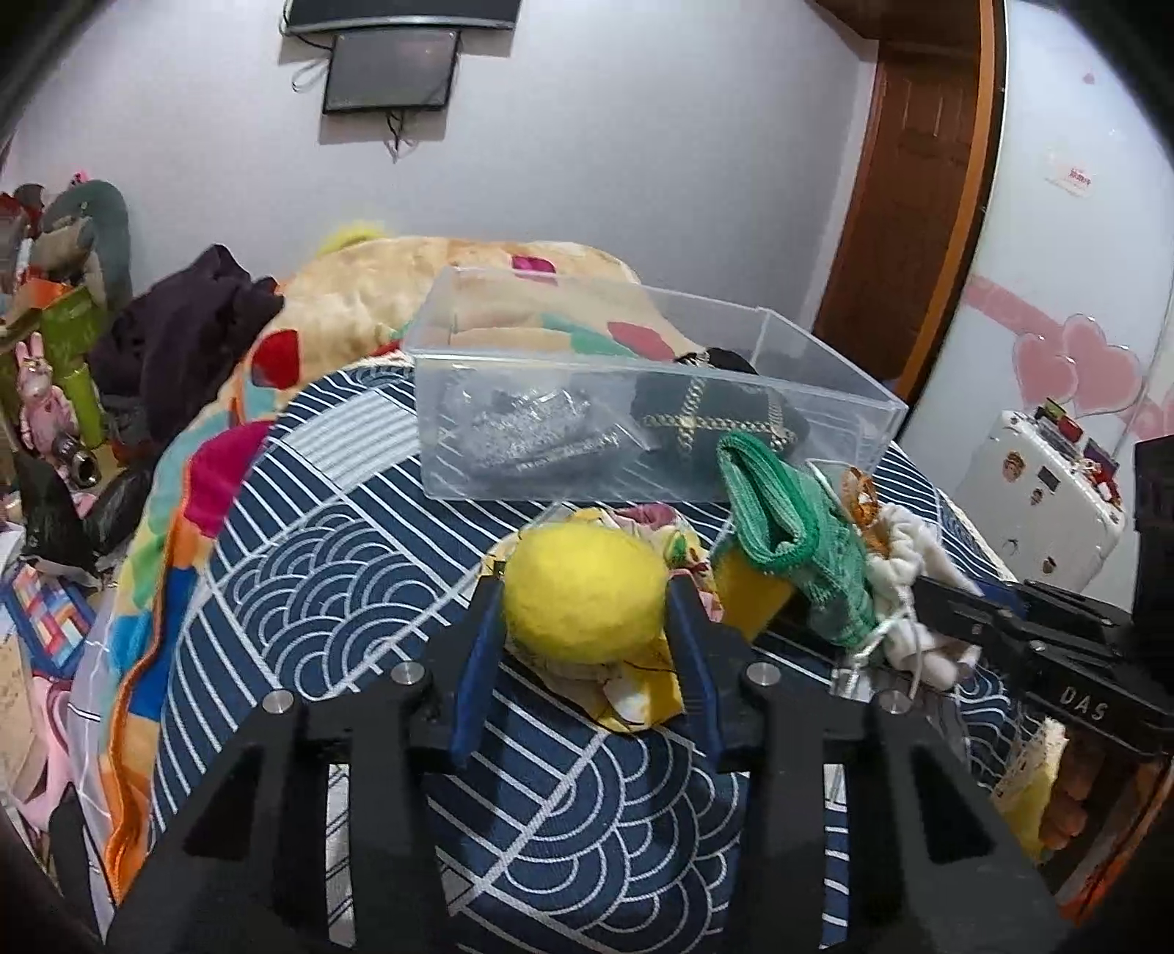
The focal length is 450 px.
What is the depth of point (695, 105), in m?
1.272
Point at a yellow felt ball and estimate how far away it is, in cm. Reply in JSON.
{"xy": [585, 588], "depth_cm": 11.1}
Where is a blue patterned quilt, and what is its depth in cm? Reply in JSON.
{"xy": [577, 836], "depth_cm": 9.7}
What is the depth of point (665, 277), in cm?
175.2
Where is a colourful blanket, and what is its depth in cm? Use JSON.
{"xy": [352, 299], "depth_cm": 58.0}
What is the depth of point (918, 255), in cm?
143.2
